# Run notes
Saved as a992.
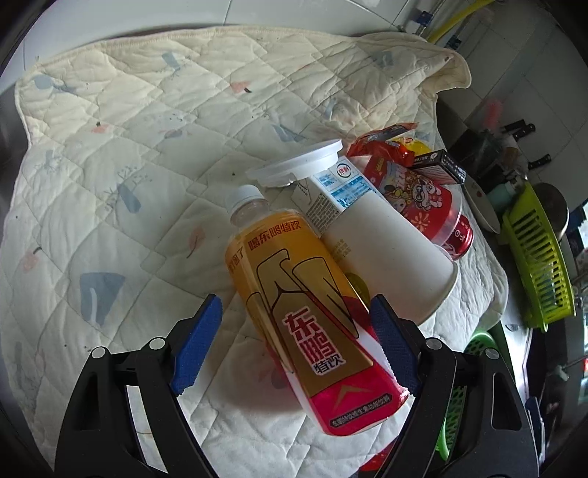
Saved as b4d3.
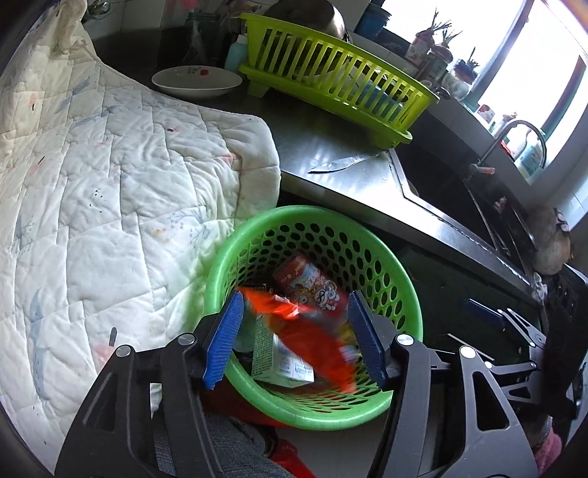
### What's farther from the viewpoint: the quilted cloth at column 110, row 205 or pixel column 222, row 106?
pixel column 222, row 106

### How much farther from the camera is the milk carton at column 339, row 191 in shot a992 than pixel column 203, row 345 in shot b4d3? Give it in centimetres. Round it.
12 centimeters

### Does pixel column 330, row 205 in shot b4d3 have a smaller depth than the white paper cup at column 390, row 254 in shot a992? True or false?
false

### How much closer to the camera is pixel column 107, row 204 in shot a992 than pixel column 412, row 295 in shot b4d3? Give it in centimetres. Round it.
12 centimeters

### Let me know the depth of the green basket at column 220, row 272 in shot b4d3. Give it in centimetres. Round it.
21 centimeters

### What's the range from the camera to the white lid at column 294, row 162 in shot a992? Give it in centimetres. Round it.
17 centimeters

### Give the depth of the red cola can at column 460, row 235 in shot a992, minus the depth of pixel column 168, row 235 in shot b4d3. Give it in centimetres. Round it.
4 centimeters

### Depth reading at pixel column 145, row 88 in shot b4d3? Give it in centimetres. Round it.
26 centimeters

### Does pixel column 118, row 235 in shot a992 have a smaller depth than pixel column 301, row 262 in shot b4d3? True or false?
true

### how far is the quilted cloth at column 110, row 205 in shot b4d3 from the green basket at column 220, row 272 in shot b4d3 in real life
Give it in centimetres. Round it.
13 centimeters

